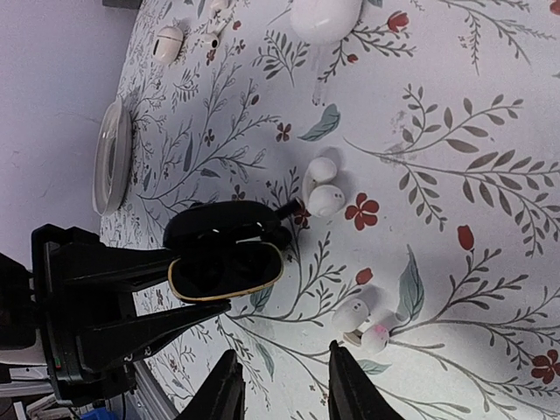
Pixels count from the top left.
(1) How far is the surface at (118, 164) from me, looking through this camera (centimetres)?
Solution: 36.6 centimetres
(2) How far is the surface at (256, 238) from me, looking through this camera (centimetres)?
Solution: 14.9 centimetres
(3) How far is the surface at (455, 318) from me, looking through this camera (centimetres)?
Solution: 9.8 centimetres
